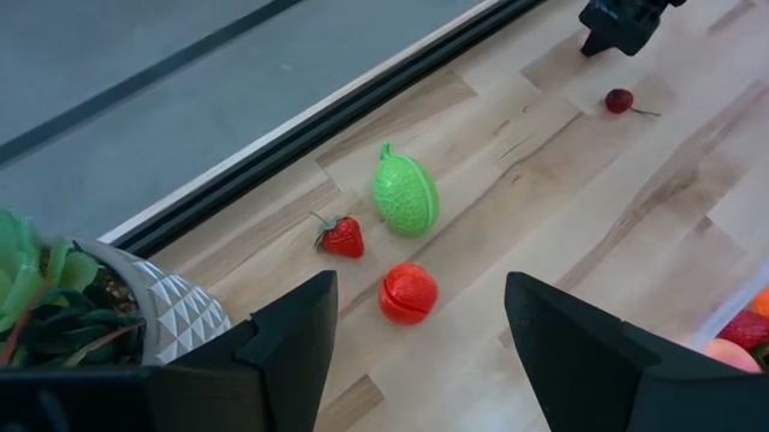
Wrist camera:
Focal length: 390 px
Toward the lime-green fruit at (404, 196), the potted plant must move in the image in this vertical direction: up.
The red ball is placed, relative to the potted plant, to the right in this shot.
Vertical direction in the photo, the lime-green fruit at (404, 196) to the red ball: down.
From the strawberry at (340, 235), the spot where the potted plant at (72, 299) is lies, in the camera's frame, 95 mm left, 21 mm down and 143 mm back.
